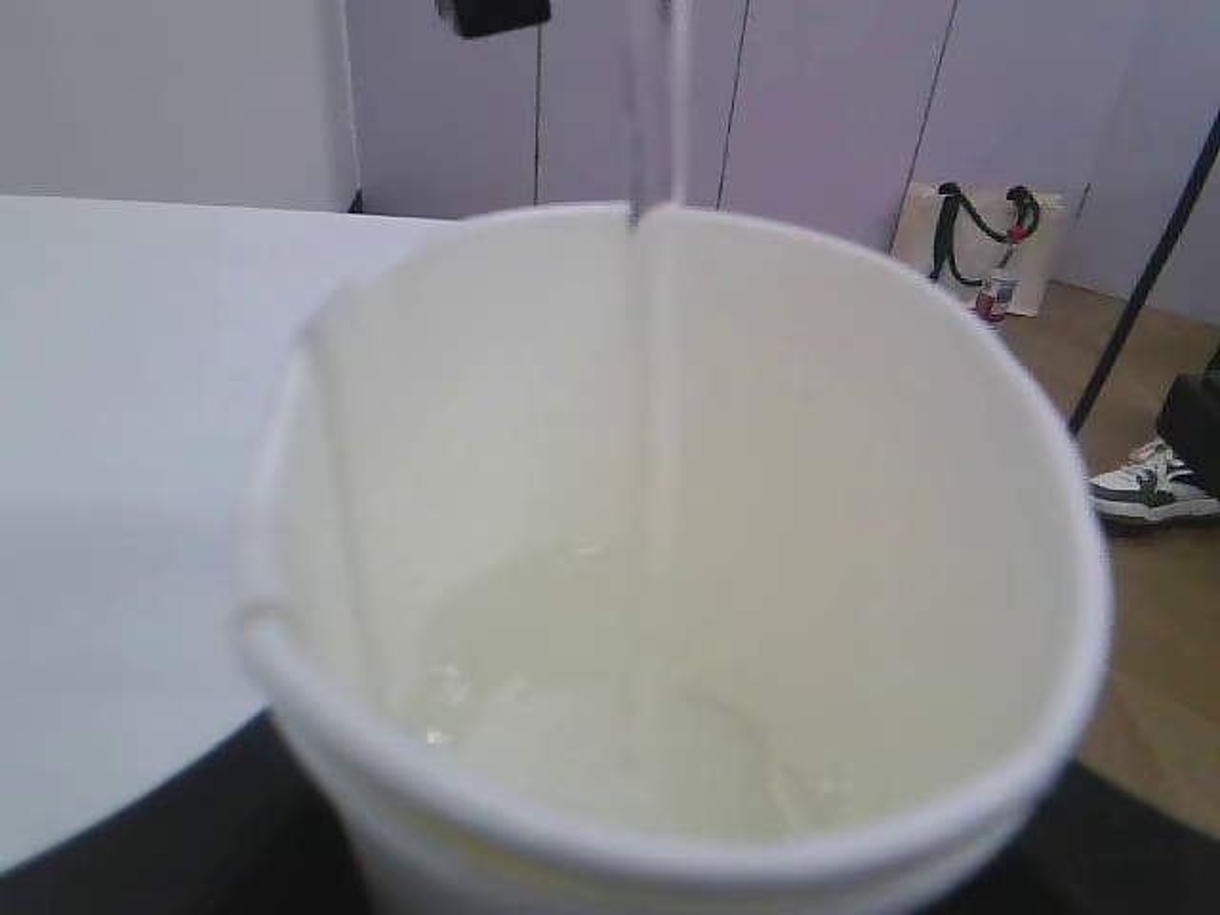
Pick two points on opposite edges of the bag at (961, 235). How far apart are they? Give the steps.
Physical span ~ 32.1 cm
Edge pixels: (900, 219), (1052, 259)
Span in the image = sqrt((1052 - 900)**2 + (259 - 219)**2) = 157 px
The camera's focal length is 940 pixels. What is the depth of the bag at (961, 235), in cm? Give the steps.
Depth = focal length * physical span / span in the image = 940 * 32.1 / 157 = 192.2 cm
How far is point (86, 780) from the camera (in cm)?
21.2
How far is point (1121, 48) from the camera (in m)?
1.633
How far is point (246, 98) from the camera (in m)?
1.114
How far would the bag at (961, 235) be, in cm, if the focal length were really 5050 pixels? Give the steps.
Depth = focal length * physical span / span in the image = 5050 * 32.1 / 157 = 1032.5 cm
